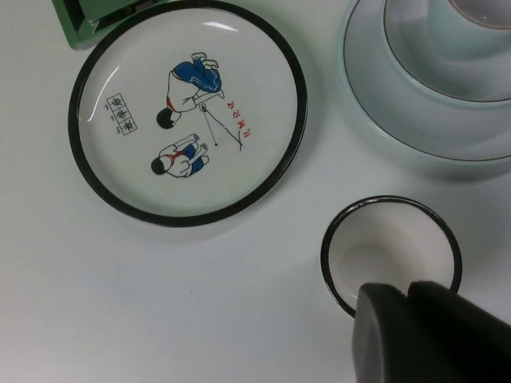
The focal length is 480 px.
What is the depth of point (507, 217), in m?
0.348
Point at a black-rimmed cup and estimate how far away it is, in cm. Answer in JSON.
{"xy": [390, 245], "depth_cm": 33.9}
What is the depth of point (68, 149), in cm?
40.5
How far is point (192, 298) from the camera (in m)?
0.360
